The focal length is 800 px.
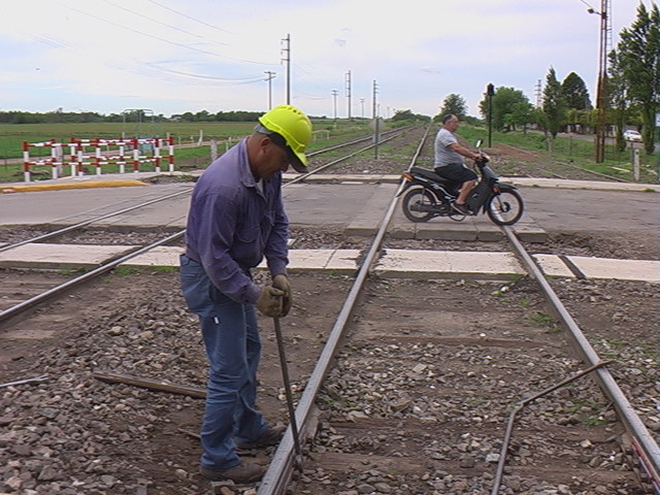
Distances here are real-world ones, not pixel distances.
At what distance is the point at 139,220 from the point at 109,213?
1.15 m

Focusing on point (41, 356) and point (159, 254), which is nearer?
point (41, 356)

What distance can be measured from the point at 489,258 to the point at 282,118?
258 inches

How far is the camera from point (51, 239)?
11.4m

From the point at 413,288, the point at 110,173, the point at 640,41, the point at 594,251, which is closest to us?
the point at 413,288

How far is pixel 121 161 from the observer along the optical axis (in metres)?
24.0

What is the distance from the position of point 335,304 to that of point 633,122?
148ft

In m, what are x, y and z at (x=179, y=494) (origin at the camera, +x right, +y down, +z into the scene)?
(-0.76, 1.25, 4.04)

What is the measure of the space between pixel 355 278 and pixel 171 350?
3.18 metres

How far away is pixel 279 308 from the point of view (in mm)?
4012

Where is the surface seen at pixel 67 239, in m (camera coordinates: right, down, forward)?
(-3.80, -0.11, 11.61)

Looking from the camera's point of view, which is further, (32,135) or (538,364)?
(32,135)

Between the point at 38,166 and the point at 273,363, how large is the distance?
2664cm

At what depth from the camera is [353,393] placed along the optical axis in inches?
214

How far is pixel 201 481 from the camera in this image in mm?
4215

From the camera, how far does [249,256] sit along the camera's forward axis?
160 inches

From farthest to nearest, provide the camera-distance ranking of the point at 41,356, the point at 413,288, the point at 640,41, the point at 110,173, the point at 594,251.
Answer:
the point at 640,41, the point at 110,173, the point at 594,251, the point at 413,288, the point at 41,356

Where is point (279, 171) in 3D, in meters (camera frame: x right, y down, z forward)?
(-0.25, -0.38, 3.98)

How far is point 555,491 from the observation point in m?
4.08

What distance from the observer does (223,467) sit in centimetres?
415

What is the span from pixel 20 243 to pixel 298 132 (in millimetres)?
7985

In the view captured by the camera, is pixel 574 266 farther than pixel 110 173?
No

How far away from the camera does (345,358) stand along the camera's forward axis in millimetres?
6164
